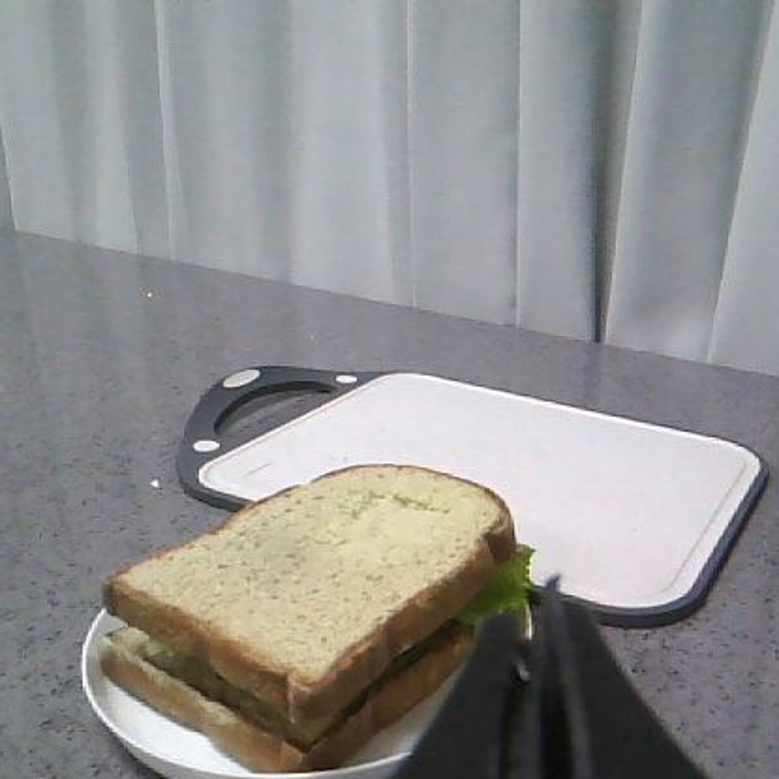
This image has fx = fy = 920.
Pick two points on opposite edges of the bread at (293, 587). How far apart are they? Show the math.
Actual size ~ 14.2 cm
Edge pixels: (180, 718), (399, 466)
Size in the image = sqrt((399 - 180)**2 + (718 - 466)**2) = 334 px
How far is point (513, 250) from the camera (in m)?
0.868
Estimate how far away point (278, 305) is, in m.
0.916
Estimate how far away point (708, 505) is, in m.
0.551
